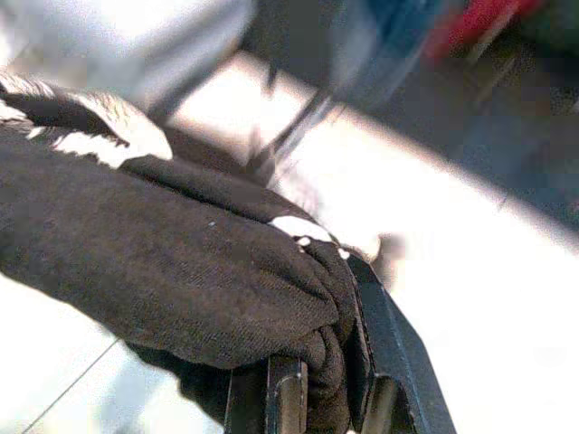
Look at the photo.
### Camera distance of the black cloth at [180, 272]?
6.8 cm.

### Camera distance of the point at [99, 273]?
6.5 cm.

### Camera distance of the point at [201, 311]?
6.4 cm.

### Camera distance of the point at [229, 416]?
6.4 cm.

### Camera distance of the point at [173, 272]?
6.7 cm.

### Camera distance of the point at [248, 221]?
8.3 cm.

